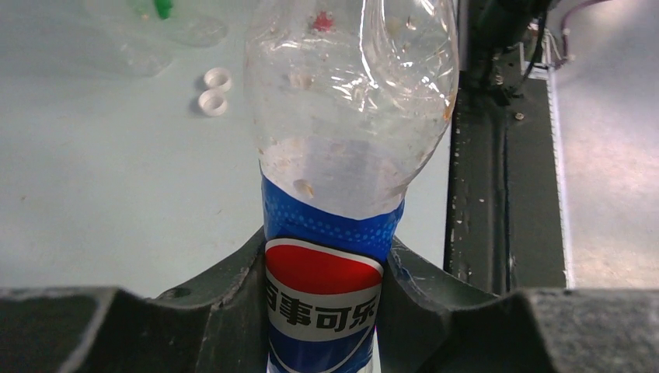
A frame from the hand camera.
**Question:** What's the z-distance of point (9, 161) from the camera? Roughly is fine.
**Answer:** approximately 372 mm

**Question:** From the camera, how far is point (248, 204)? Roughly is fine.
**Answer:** approximately 361 mm

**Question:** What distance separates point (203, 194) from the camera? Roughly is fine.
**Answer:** approximately 364 mm

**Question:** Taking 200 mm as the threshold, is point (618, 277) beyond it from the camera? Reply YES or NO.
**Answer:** YES

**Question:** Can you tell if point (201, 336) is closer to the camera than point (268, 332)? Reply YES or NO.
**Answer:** YES

